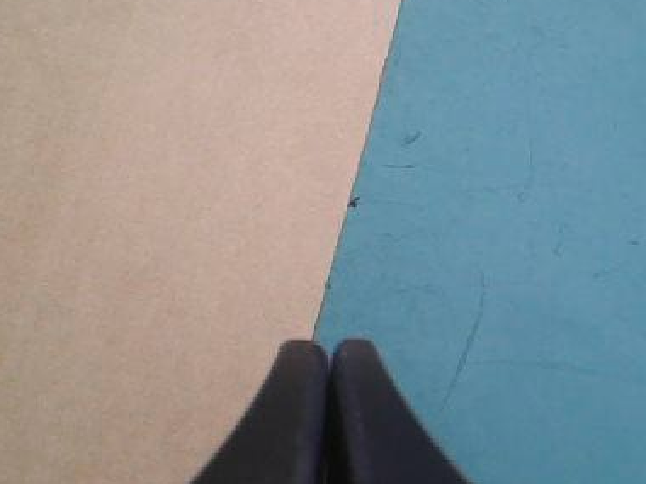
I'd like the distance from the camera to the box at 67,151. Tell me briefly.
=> Maybe 31.3 cm.
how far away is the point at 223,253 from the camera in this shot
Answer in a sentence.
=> The point at 223,253 sits about 30.6 cm away.
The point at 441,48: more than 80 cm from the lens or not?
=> no
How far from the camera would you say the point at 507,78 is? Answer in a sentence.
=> I'd say 32.1 cm.
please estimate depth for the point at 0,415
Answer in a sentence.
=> It's about 29.4 cm away.
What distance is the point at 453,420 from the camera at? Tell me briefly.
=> Approximately 29.6 cm.
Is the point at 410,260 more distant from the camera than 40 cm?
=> no
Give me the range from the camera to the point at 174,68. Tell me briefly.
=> Around 32.0 cm.
